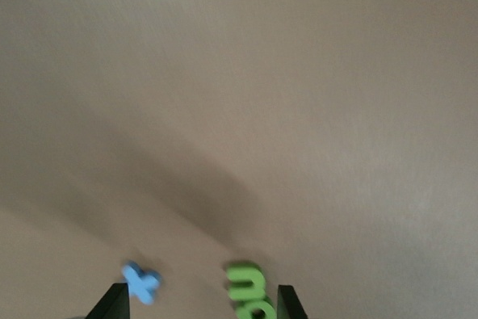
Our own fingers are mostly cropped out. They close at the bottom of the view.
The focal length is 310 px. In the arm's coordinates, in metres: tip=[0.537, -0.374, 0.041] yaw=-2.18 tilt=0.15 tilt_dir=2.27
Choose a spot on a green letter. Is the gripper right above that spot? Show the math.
Green letter: pixel (245, 293)
Spot straight below the gripper: (209, 264)
Error right in the picture: about 0.023 m
Error up in the picture: about -0.018 m
Picture right, in the arm's axes = (cos(yaw), sin(yaw)) = (cos(-2.18), sin(-2.18)) = (-0.572, -0.820)
Picture up, in the arm's axes = (-sin(yaw), cos(yaw)) = (0.820, -0.572)
Move = error right * picture right + error up * picture up = 0.023 * (-0.572, -0.820) + (-0.018) * (0.820, -0.572) = (-0.028, -0.009) m
Target = tip + move = (0.537, -0.374) + (-0.028, -0.009) = (0.509, -0.383) m
Length of the move = sqrt((-0.028)^2 + (-0.009)^2) = 0.029 m
Lined up (within 0.02 m)? 0.029 >= 0.02, so no
